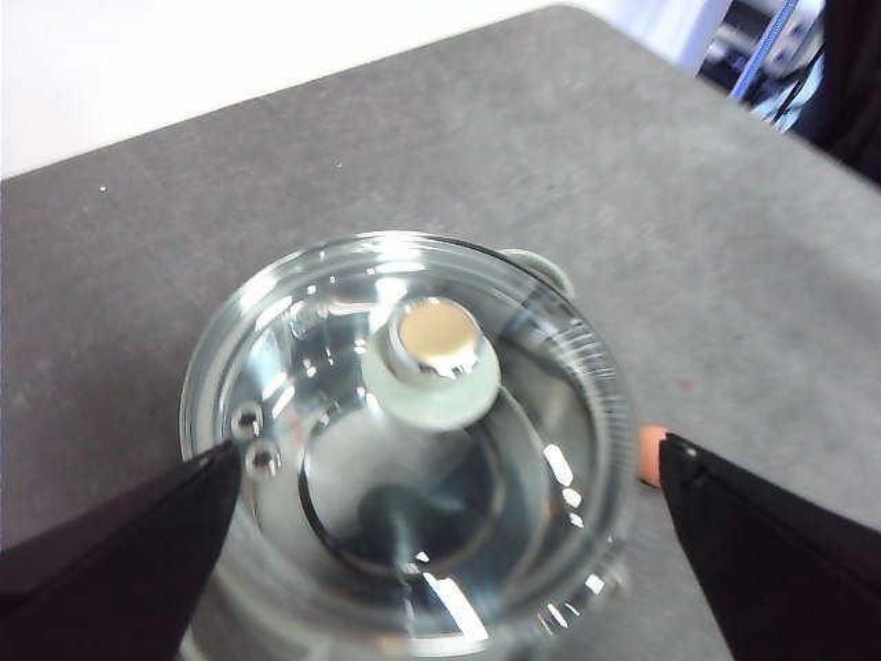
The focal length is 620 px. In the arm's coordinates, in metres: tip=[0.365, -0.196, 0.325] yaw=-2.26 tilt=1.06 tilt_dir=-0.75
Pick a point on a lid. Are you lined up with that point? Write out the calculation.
Lid: pixel (423, 409)
Going straight down, the gripper lands at: (404, 653)
Offset right in the image ≈ 0.003 m
Offset up in the image ≈ 0.096 m
Image right, in the arm's axes = (cos(yaw), sin(yaw)) = (cos(-2.26), sin(-2.26)) = (-0.636, -0.772)
Image up, in the arm's axes = (-sin(yaw), cos(yaw)) = (0.772, -0.636)
Move = offset right * image right + offset up * image up = 0.003 * (-0.636, -0.772) + 0.096 * (0.772, -0.636) = (0.072, -0.063) m
New position = tip + move = (0.365, -0.196) + (0.072, -0.063) = (0.437, -0.259) m
Length of the move = sqrt(0.072^2 + (-0.063)^2) = 0.096 m
Lined up (within 0.02 m)? 0.096 >= 0.02, so no
